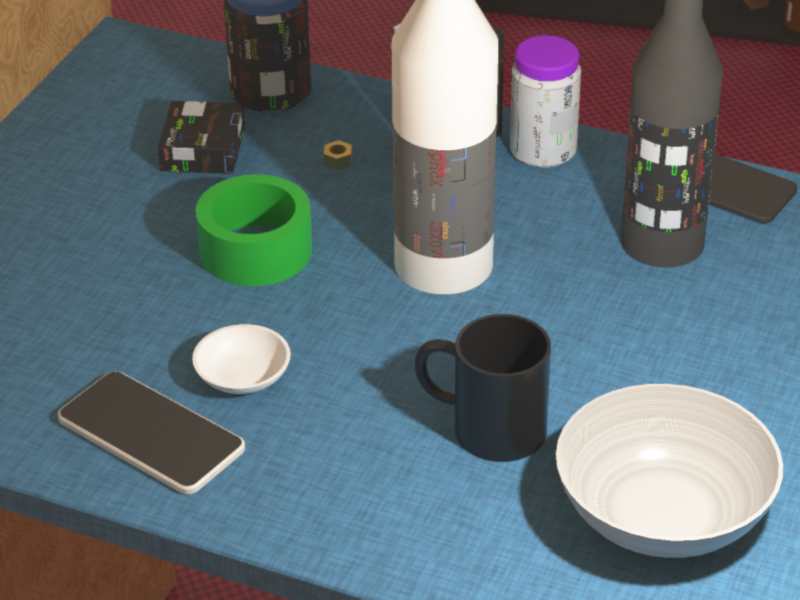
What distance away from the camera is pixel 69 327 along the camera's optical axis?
5.922 feet

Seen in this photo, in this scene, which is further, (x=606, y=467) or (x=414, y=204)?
(x=414, y=204)

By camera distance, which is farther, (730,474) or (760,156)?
(760,156)

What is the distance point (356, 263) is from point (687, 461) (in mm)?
379

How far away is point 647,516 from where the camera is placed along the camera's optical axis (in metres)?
1.617

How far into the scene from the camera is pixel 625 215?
1859mm

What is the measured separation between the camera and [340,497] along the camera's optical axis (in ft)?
5.387

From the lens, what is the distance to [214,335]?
176.3 cm

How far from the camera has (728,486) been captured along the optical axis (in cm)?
163.1

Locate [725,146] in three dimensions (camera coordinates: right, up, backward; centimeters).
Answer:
(54.9, 25.9, -352.2)

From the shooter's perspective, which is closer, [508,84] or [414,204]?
[414,204]

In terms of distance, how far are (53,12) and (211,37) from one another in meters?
1.719

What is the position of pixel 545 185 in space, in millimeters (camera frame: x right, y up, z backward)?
(136, 107, -1958)

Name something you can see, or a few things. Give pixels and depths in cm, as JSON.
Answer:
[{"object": "box", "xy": [201, 137], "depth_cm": 197.5}, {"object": "nut", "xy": [337, 155], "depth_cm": 197.5}]

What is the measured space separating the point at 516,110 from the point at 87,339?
0.460 meters

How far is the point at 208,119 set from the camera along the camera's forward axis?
6.555 ft

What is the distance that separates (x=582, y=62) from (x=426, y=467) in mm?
2154

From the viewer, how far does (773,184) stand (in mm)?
1942
